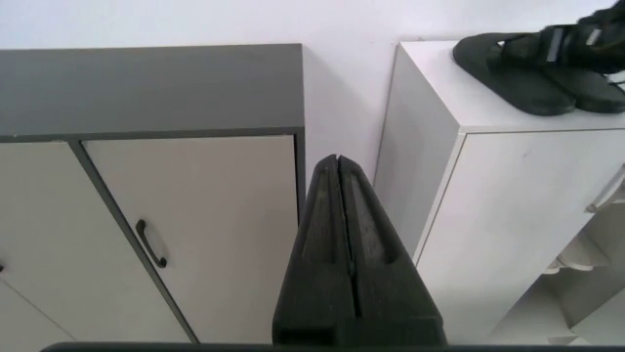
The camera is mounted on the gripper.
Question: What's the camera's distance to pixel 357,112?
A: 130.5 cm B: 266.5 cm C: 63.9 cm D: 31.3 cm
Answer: C

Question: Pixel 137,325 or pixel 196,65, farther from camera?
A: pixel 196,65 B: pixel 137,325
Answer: B

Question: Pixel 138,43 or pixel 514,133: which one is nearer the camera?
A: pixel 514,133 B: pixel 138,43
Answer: A

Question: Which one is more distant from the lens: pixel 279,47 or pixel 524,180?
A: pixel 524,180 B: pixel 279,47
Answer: B

